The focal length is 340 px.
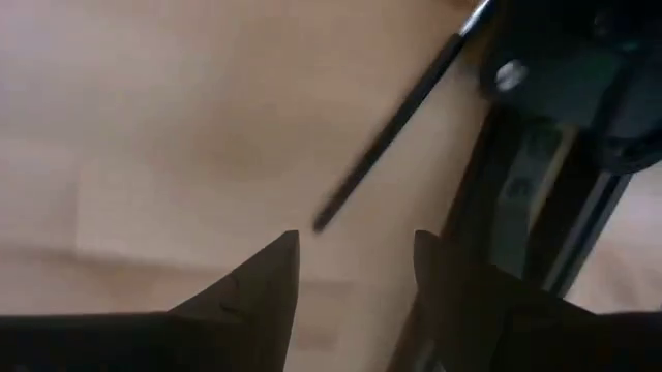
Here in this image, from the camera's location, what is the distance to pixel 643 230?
205 millimetres

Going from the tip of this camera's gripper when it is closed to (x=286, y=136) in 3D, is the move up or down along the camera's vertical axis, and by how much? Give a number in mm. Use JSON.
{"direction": "up", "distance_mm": 40}

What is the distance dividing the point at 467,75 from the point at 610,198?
0.107 m

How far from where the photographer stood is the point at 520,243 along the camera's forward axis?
0.540ft

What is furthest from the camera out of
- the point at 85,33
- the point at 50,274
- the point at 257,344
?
the point at 50,274

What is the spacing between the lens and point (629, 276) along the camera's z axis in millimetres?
218

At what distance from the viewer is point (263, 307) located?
6.3cm

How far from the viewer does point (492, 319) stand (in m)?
0.065

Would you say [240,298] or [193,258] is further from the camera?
[193,258]

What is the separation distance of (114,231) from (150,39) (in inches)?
3.25

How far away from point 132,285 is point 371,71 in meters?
0.147

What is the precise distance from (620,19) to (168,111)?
168 millimetres

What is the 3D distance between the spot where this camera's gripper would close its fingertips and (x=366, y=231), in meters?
0.062

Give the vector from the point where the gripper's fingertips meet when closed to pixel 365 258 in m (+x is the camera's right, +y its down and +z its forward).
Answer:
(0.009, 0.019, 0.067)

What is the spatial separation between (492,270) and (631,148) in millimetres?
126

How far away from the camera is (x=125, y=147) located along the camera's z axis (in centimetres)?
13.5

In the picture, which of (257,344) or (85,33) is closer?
(257,344)

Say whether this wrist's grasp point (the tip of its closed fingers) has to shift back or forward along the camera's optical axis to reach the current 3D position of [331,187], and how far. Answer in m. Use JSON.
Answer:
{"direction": "forward", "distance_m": 0.049}

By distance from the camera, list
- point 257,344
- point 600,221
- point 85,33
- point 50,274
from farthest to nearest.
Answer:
point 600,221 → point 50,274 → point 85,33 → point 257,344

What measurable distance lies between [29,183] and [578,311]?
0.596 ft

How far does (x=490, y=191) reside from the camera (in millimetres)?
157

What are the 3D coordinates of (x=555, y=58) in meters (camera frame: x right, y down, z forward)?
(0.087, -0.050, 0.127)

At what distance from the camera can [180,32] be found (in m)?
0.124

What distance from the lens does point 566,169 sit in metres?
0.161

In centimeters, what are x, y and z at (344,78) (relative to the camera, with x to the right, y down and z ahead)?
(0.7, -4.6, 14.2)

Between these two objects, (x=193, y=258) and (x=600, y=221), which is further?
(x=600, y=221)

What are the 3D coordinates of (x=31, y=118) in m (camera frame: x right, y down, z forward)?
(-0.111, -0.026, 0.125)
